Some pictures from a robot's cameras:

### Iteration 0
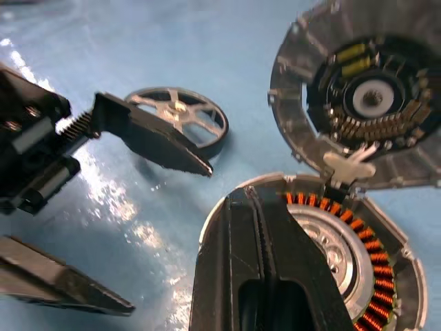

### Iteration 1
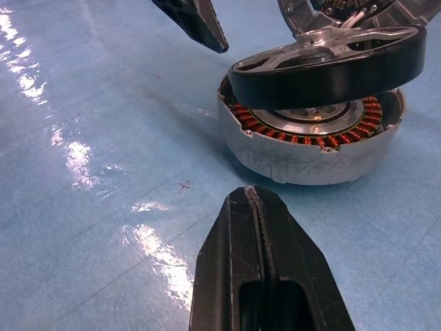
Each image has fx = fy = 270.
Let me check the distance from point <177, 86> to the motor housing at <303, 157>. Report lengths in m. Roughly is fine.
Close to 0.15 m.
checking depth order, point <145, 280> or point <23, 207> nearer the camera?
That would be point <145, 280>.
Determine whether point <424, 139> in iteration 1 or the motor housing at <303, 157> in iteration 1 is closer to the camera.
Going with the motor housing at <303, 157> in iteration 1.
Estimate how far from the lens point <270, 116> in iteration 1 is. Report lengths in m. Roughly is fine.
Roughly 0.14 m from the viewpoint.
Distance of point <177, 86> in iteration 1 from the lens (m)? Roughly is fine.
Roughly 0.23 m from the viewpoint.
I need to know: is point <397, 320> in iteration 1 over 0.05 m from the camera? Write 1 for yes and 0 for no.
1
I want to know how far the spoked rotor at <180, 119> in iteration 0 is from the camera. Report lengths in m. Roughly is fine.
Its depth is about 0.21 m.
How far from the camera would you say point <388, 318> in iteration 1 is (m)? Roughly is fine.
Looks like 0.10 m.
